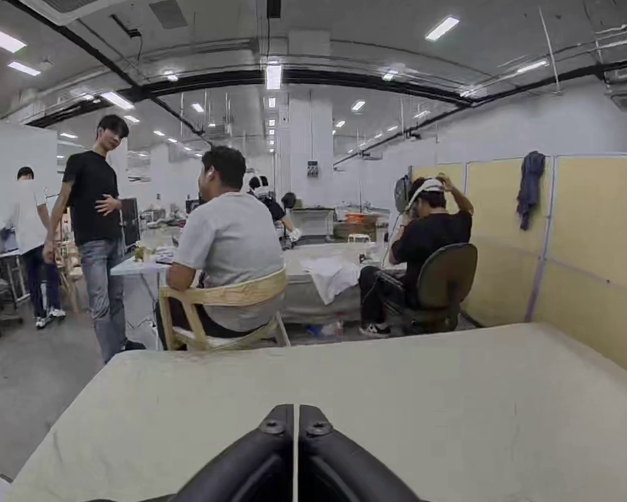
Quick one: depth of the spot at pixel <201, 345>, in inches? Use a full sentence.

The camera sees the spot at pixel <201, 345> at a depth of 41.7 in.

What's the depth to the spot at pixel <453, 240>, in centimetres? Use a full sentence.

From the viewpoint of this photo, the spot at pixel <453, 240> is 146.2 cm away.

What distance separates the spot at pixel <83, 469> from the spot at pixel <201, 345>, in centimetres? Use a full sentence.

The Euclidean distance from the spot at pixel <83, 469> to the spot at pixel <201, 345> measures 70.5 cm.

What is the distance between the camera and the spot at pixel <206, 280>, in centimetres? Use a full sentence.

The spot at pixel <206, 280> lies at roughly 104.5 cm from the camera.

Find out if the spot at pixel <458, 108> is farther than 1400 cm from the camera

No

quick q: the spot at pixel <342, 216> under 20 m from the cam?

Yes

